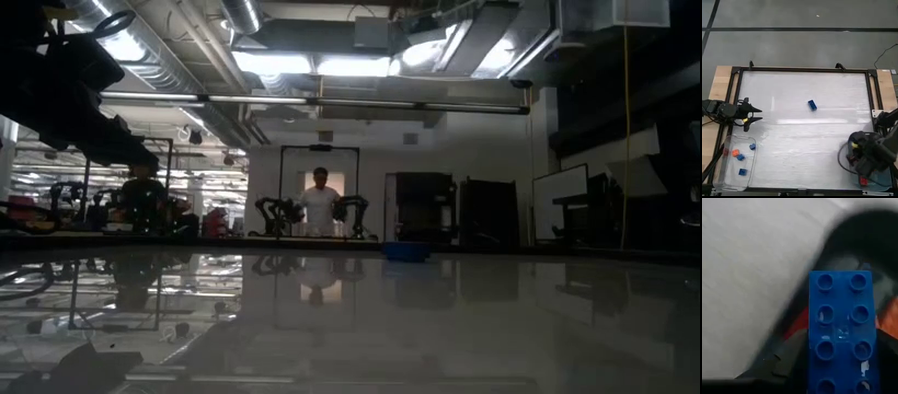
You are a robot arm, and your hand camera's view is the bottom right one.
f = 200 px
* **which farther pixel <859, 302> vs pixel <788, 259>:** Pixel <788, 259>
* **farther from camera (pixel <733, 225> vs the long blue eight-stud brick at <841, 339>):** Pixel <733, 225>
* **deeper of pixel <746, 359> and pixel <841, 350>:** Pixel <746, 359>
* **line length the long blue eight-stud brick at <841, 339> to pixel <788, 259>:** 0.20 m
* **pixel <883, 373> or pixel <788, 210> in front:** Pixel <883, 373>
* **straight-line distance pixel <859, 302> to pixel <746, 359>:** 0.24 m
